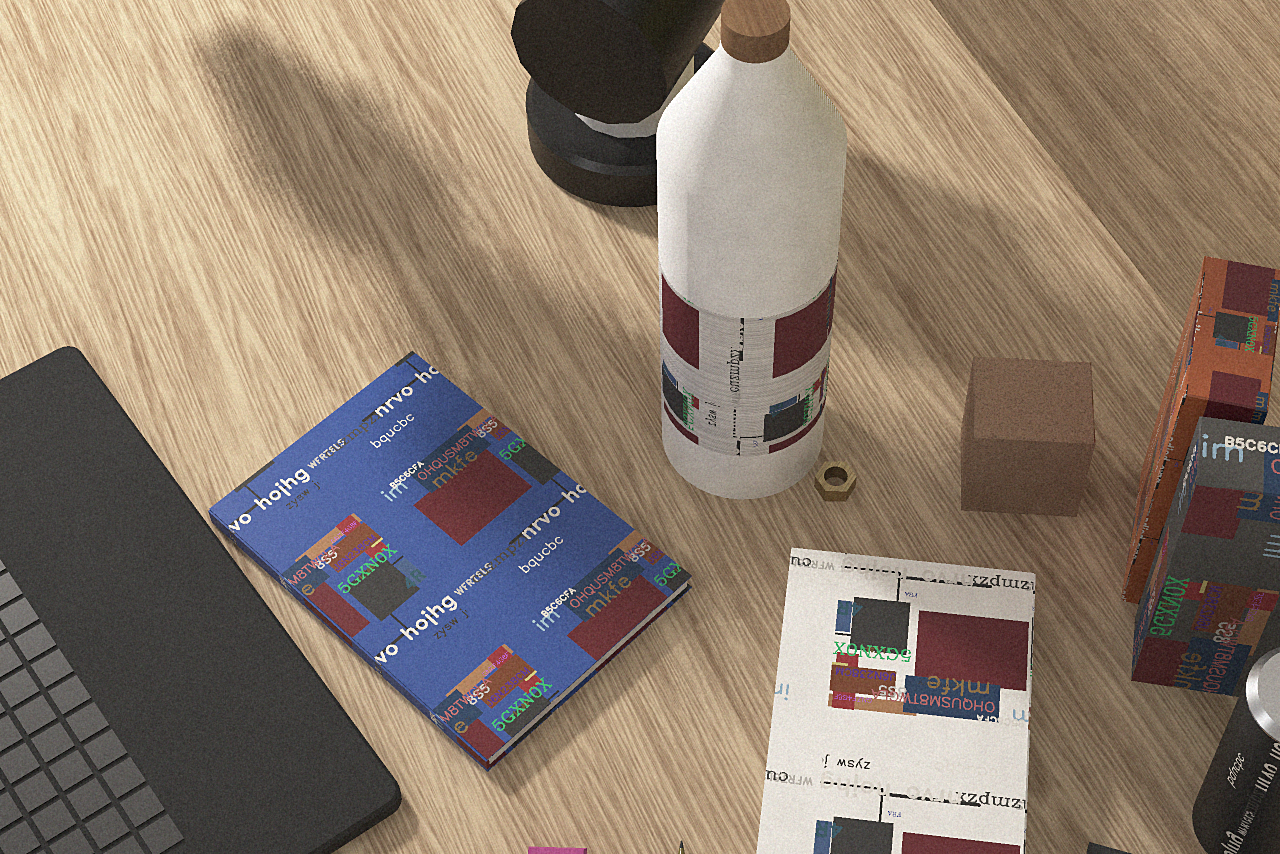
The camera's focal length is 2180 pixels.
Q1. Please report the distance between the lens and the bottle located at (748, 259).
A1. about 100.4 cm

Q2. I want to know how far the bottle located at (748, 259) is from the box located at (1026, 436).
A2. about 19.3 cm

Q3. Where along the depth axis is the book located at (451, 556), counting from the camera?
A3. about 113.2 cm

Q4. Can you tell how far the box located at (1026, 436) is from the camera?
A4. about 110.1 cm

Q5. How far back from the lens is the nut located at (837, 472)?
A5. about 116.8 cm

